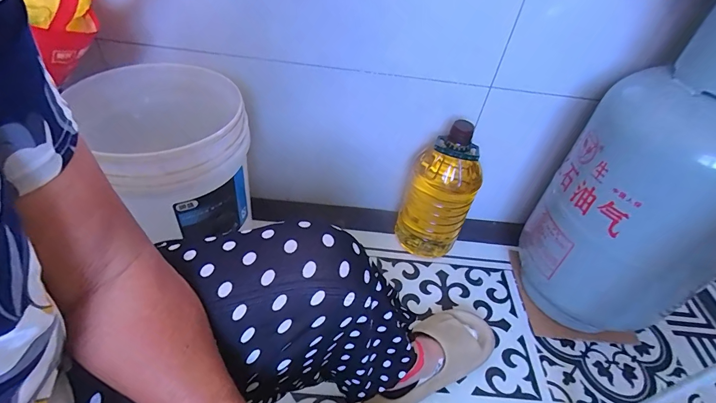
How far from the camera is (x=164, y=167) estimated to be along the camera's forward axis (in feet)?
1.841

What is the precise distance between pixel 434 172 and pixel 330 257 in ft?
1.881

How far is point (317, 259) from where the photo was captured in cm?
35.5

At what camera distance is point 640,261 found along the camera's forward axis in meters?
0.581

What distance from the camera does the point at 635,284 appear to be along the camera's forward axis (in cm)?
61.1

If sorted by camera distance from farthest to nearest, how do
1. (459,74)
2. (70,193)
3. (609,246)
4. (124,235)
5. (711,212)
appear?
(459,74), (609,246), (711,212), (124,235), (70,193)

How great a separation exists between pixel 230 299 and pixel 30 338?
151mm

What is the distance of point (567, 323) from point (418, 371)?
1.227ft

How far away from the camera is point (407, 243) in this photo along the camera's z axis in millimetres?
925

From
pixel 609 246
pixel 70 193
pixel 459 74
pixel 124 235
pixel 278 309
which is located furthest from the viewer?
pixel 459 74

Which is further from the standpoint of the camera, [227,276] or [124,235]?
[227,276]

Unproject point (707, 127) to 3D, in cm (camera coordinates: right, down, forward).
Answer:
(43.9, -9.3, 46.2)

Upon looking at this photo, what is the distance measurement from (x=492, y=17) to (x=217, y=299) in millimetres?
472

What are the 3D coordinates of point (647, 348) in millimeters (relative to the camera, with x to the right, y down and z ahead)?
(602, 306, 765)

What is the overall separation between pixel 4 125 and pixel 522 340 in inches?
33.41

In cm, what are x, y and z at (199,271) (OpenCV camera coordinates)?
(-15.2, 6.7, 35.3)

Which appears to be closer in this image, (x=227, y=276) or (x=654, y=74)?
(x=227, y=276)

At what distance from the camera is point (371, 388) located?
531 mm

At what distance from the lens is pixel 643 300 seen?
0.633m

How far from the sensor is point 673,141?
19.58 inches

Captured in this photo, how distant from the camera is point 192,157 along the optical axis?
1.857 feet

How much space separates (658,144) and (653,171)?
0.122 ft

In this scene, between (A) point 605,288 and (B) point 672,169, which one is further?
(A) point 605,288
